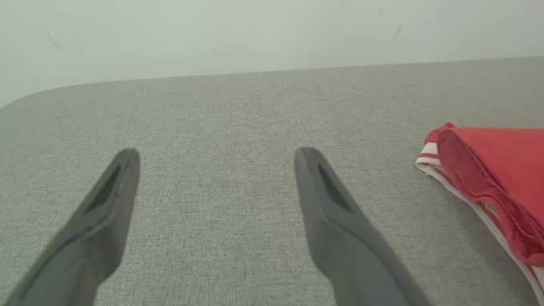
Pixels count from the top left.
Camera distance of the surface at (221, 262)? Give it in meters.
0.239m.
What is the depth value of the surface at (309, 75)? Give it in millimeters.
494mm.
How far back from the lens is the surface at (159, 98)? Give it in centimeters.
43.9cm.
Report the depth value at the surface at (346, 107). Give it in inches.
15.8in.
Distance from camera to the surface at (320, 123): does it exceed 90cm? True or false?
False.
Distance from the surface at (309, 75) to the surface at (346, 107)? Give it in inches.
4.3in.
